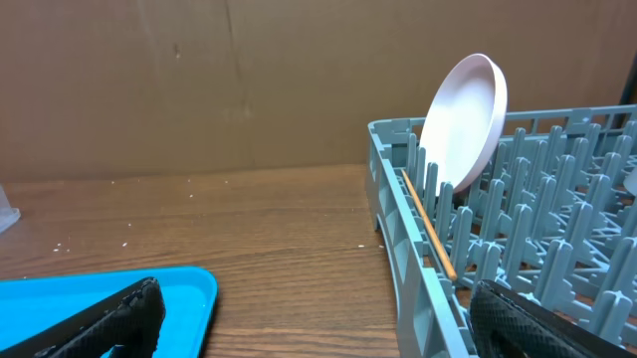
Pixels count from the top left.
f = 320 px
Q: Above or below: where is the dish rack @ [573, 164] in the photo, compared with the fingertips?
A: above
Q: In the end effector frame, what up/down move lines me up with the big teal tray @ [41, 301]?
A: down by 20.3 centimetres
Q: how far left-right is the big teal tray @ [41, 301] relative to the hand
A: left by 30.7 centimetres
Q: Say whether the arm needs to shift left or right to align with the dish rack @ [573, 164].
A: right
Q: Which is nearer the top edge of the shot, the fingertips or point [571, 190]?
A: point [571, 190]
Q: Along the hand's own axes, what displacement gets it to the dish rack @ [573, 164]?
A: right by 31.0 centimetres; down by 7.5 centimetres; forward by 28.9 centimetres
